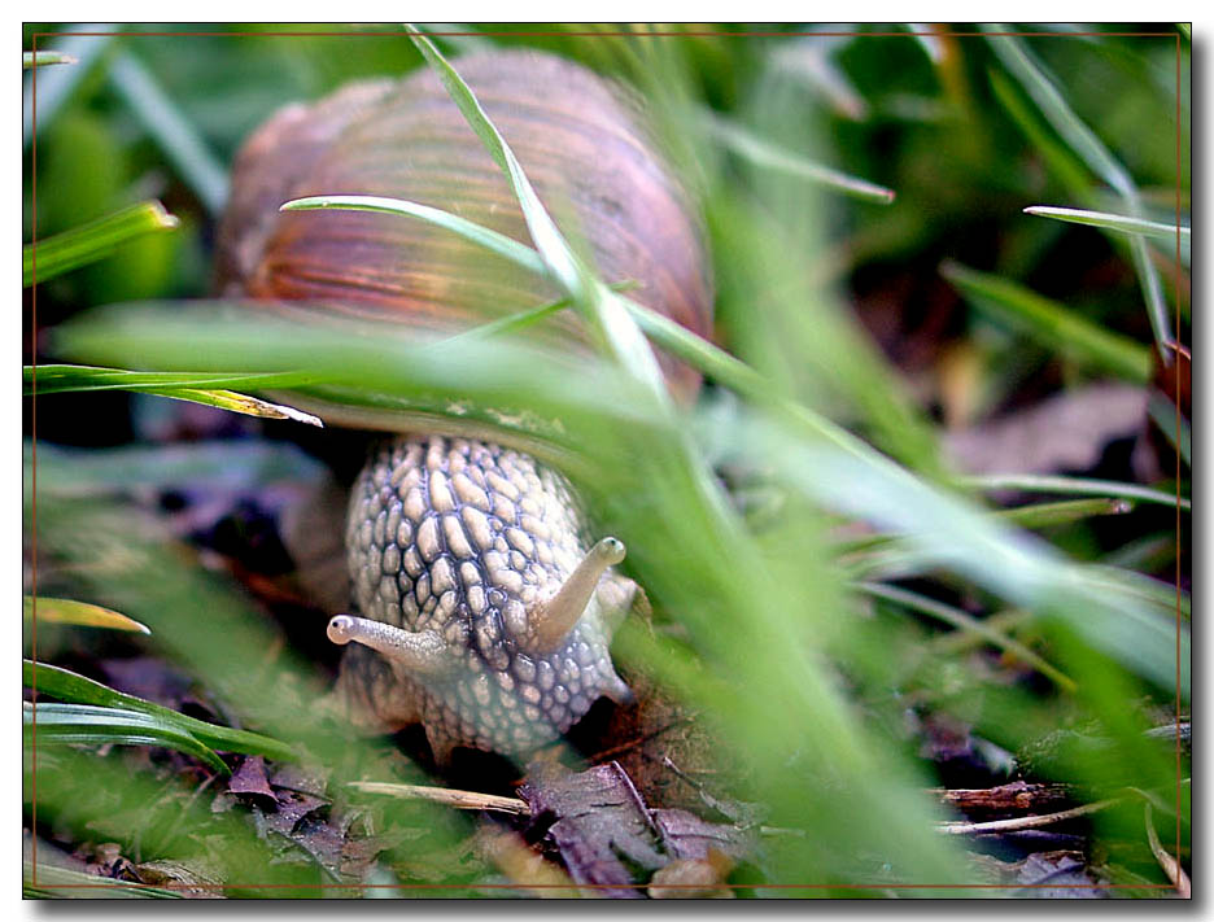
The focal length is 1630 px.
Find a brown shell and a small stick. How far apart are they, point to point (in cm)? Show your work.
Brown shell: at (463, 183), depth ~ 13.7 cm
Small stick: at (445, 796), depth ~ 12.2 cm
Difference in the image plane ~ 4.9 cm
Depth difference = 13.7 - 12.2 = 1.5 cm
Distance = sqrt(difference in the image plane**2 + depth difference**2) = sqrt(4.9**2 + 1.5**2) = 5.1 cm
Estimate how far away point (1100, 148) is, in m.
0.150
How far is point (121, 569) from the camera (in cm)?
14.3
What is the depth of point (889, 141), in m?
0.179
